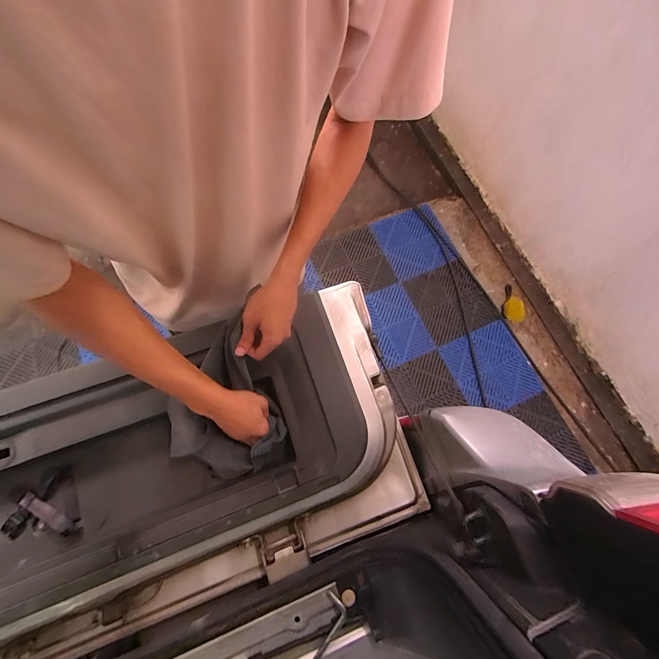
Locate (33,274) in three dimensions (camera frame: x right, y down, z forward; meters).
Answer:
(-0.294, -0.054, 0.286)

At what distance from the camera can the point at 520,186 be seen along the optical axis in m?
1.538

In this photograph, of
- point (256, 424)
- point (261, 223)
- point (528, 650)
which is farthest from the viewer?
point (256, 424)

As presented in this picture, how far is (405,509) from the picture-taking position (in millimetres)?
512

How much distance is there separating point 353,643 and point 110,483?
18.60 inches

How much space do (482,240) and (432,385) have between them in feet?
2.923

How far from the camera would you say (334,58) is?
0.254 metres

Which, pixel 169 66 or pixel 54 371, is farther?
pixel 54 371

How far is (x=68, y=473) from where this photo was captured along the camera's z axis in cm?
50.8

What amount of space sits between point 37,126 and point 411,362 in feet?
4.628

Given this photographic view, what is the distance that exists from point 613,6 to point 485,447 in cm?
158.7

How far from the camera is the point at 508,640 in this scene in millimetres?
244

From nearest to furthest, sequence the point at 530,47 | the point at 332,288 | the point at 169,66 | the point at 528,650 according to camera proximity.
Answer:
the point at 169,66
the point at 528,650
the point at 332,288
the point at 530,47

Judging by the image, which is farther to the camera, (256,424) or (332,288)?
(332,288)

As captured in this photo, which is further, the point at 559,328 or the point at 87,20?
the point at 559,328

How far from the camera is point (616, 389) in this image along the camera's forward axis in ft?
4.562

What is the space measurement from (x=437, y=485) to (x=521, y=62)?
72.87 inches

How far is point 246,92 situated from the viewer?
0.230 metres

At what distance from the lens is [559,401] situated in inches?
55.16

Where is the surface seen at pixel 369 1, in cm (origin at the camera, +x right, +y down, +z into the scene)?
(3.0, -24.8, 21.8)

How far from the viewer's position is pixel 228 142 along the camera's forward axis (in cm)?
26.4

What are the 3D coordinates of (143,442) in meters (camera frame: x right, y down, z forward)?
(-0.336, 0.205, 0.522)
